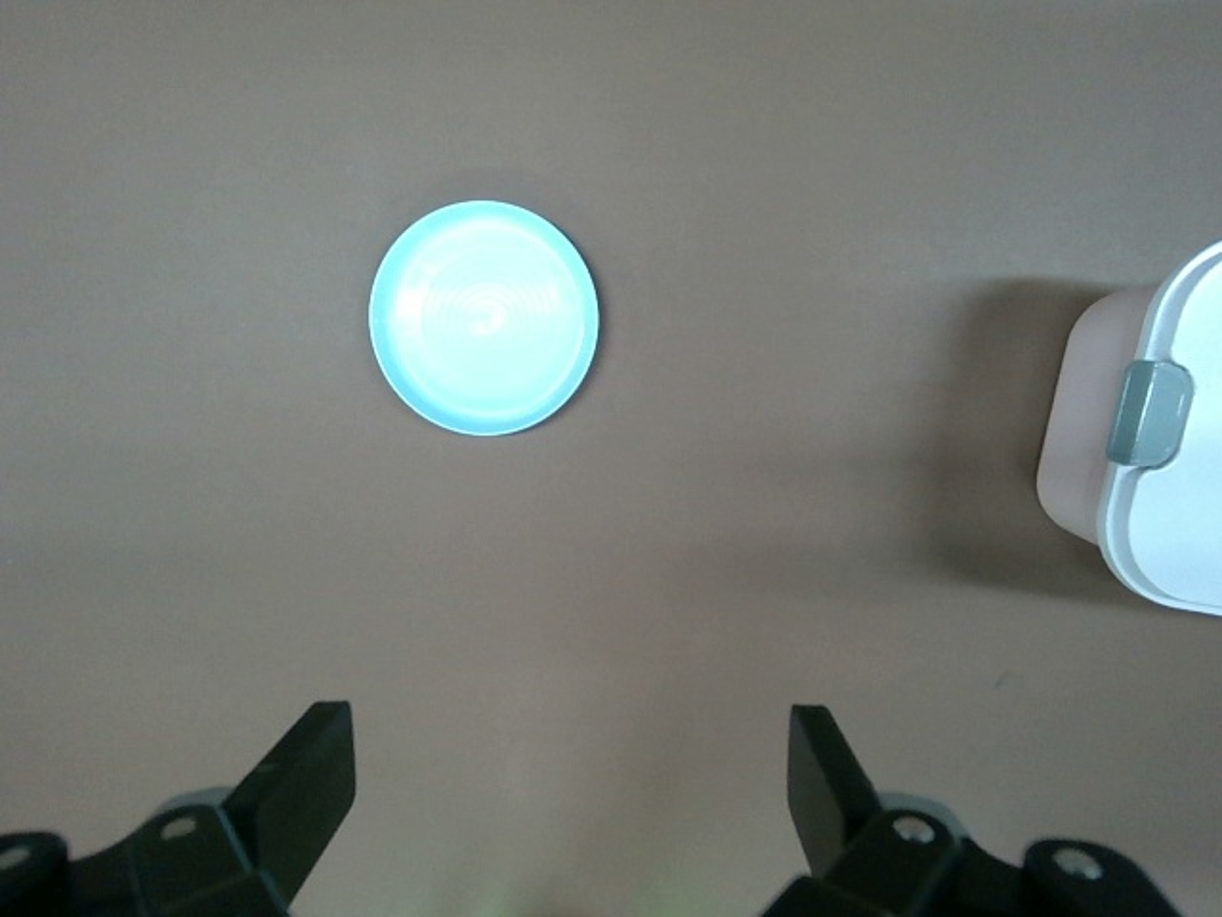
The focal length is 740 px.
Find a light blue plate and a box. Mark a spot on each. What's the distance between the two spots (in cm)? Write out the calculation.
Light blue plate: pixel (485, 319), depth ≈ 60.3 cm
Box: pixel (1165, 459), depth ≈ 45.4 cm
Difference across the image ≈ 46.1 cm
Depth difference = 60.3 − 45.4 = 14.9 cm
Straight-line distance = √(difference across the image² + depth difference²) = √(46.1² + 14.9²) = 48.4 cm
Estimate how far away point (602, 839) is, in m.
0.67
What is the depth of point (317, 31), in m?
0.58
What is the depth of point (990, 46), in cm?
56.6
